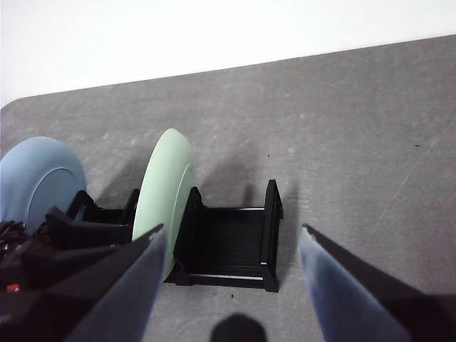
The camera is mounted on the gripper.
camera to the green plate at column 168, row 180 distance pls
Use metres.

0.324 m from the camera.

